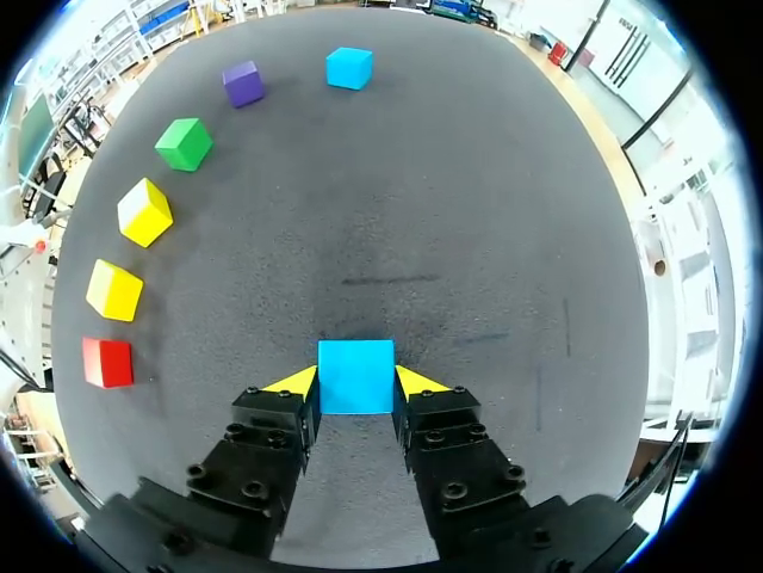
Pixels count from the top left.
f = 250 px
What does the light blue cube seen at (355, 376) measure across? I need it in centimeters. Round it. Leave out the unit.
3

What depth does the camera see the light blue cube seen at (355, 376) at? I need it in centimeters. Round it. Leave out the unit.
9

